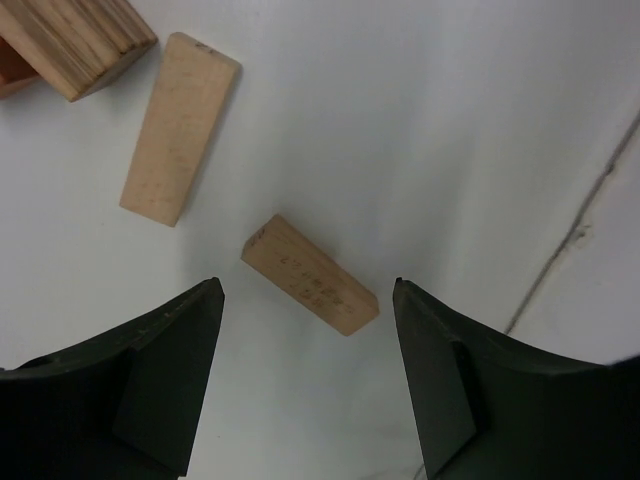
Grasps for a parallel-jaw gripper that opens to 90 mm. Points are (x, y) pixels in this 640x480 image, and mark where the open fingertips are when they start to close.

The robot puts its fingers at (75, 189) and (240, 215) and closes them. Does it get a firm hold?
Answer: Yes

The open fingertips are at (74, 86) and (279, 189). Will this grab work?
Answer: No

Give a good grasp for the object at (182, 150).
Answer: [[144, 219], [235, 44]]

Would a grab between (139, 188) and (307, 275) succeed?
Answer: No

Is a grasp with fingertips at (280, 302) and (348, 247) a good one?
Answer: Yes

